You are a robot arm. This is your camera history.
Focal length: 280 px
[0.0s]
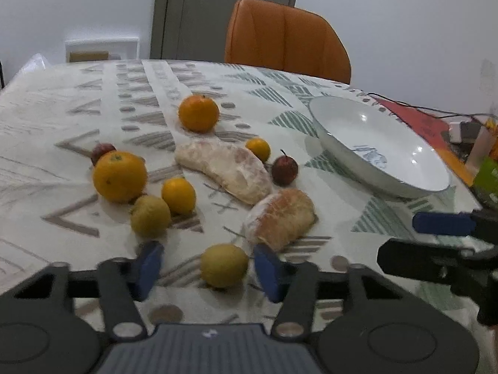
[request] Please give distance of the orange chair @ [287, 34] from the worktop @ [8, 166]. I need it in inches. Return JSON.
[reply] {"answer_in": 33.5}
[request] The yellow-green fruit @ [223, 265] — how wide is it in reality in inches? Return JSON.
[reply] {"answer_in": 1.1}
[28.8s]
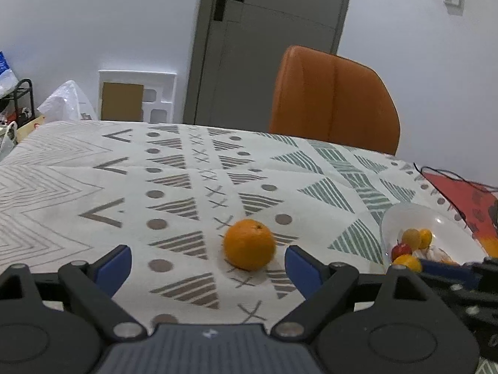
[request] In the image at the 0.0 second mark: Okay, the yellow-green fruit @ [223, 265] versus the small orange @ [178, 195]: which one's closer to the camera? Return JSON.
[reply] {"answer": "yellow-green fruit"}
